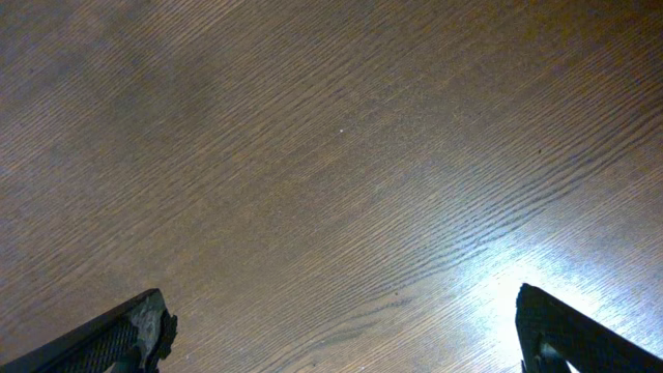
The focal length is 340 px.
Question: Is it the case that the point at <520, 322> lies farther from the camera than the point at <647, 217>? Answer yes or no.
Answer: no

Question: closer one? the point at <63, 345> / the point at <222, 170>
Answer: the point at <63, 345>

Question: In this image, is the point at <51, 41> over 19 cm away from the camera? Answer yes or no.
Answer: yes

